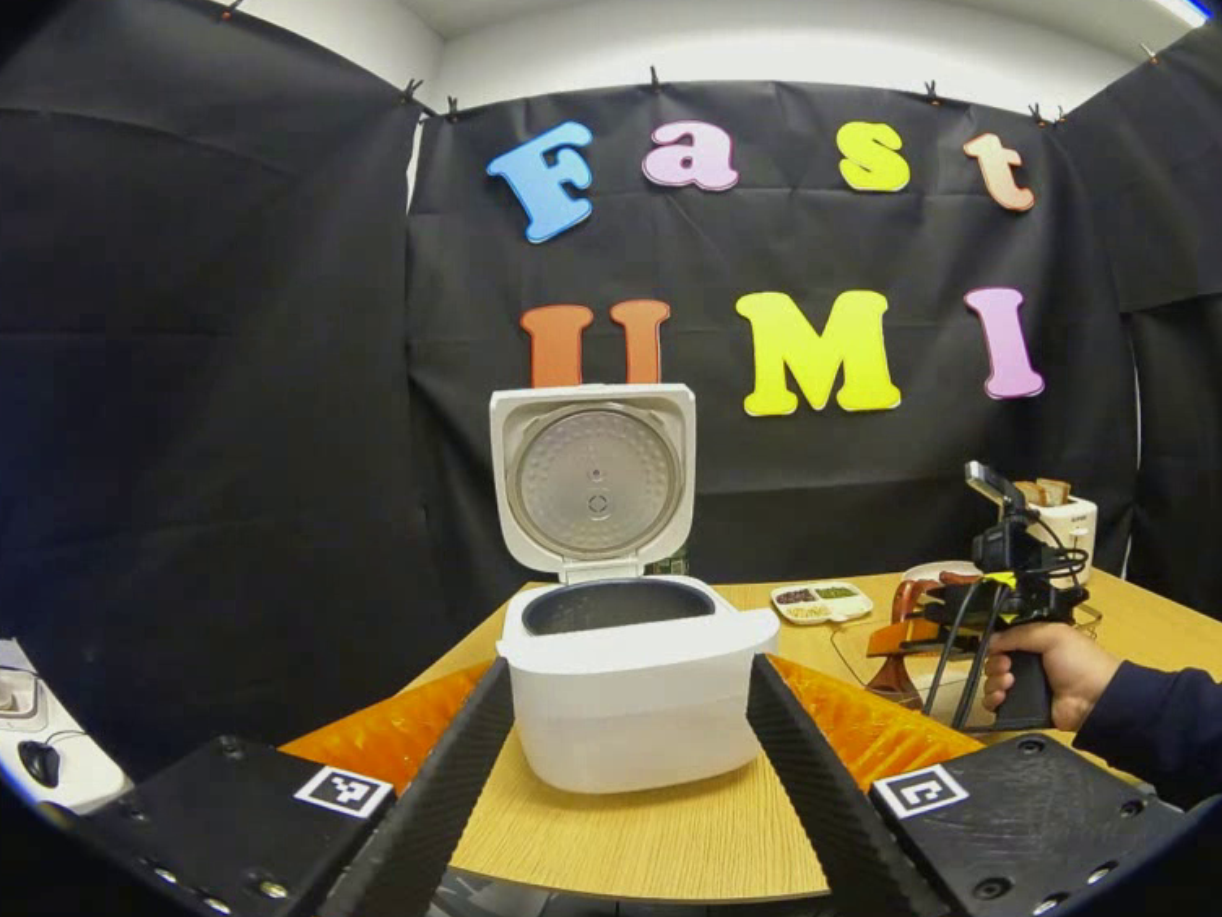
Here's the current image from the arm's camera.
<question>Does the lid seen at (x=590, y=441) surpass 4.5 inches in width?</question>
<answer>Yes.</answer>
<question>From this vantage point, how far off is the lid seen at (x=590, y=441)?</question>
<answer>54.8 centimetres.</answer>
